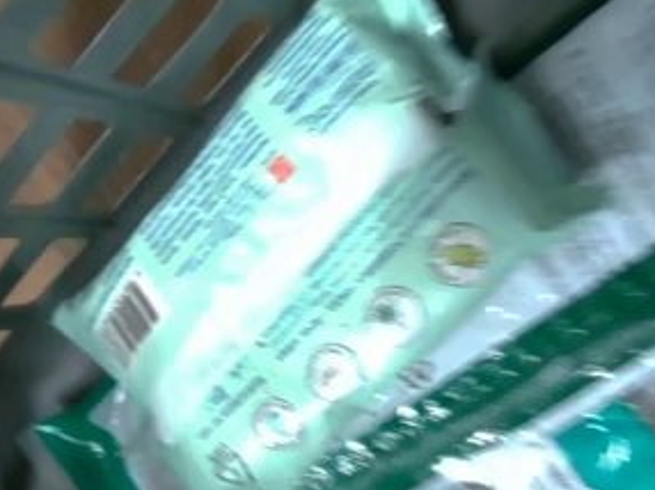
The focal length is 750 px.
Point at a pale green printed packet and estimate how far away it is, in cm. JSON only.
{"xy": [374, 188], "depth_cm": 16.3}
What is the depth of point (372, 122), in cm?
16.2
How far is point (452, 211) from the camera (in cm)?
15.9
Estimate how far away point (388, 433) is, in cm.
19.6
